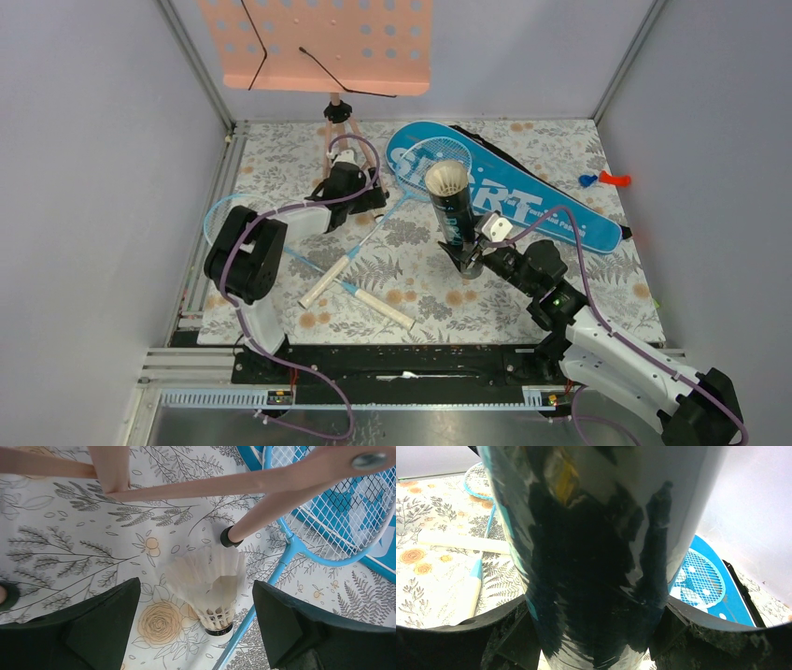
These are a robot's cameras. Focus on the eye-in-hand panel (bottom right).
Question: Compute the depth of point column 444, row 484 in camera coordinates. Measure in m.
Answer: 0.528 m.

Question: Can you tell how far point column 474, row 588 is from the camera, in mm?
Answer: 341 mm.

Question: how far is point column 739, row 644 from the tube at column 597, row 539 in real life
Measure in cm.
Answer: 4.3 cm.

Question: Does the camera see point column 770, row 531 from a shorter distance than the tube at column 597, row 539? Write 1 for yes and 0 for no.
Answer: 0

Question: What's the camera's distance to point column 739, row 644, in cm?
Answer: 4.8 cm.

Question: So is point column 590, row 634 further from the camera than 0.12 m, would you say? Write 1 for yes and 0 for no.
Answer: 0

